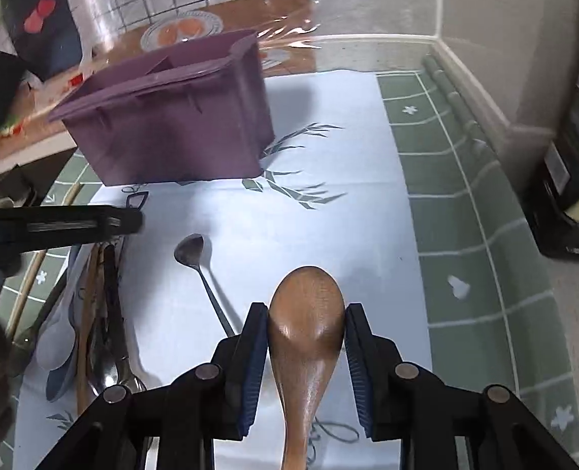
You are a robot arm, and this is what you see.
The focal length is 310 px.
* **the mat at (454,217) vs the brown wooden spoon at (304,343) nearer camera:** brown wooden spoon
* **viewer distance to the purple utensil caddy at (170,125) (metres):** 0.217
* **the surface at (410,87) camera distance (metres):** 0.302
* **farther one between the surface at (311,443) and the surface at (55,147):** surface at (55,147)
* **distance from the brown wooden spoon at (304,343) to the purple utensil caddy at (170,125) (metres):** 0.192
